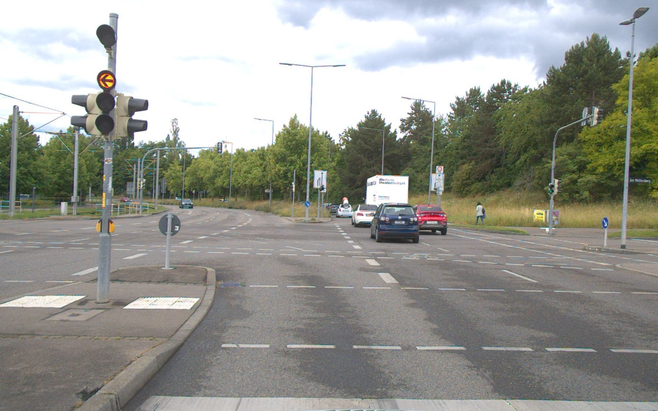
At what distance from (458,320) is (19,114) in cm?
7442

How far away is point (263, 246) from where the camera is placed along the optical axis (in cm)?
1938

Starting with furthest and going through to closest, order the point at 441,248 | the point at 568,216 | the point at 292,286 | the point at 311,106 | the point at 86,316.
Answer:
the point at 311,106 > the point at 568,216 > the point at 441,248 > the point at 292,286 > the point at 86,316

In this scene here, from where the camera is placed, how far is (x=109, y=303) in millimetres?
8055

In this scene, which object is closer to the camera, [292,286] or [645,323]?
[645,323]

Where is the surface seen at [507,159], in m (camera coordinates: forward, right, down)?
(67.61, 21.45, -5.23)

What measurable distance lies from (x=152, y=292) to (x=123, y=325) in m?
2.28

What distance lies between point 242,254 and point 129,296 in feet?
24.1

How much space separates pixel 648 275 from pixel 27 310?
12.3 m

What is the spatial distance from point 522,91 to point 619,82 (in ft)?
61.3

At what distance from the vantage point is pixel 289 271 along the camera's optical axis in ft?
39.8

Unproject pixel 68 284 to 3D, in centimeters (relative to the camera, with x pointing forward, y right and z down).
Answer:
(998, -457, 131)

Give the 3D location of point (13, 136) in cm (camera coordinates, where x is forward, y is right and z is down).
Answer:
(6794, -3762, -787)

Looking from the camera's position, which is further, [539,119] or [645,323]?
[539,119]

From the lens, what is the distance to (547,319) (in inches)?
298

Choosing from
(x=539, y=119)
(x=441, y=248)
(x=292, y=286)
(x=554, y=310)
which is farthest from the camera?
(x=539, y=119)

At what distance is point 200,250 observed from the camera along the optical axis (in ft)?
56.1

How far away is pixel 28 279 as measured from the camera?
34.6ft

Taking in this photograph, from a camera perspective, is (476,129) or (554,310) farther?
(476,129)

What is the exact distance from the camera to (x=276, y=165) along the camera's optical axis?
2424 inches

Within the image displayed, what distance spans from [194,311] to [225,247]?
1093 centimetres

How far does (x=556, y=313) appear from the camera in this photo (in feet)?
26.1

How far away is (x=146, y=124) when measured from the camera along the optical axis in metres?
7.87
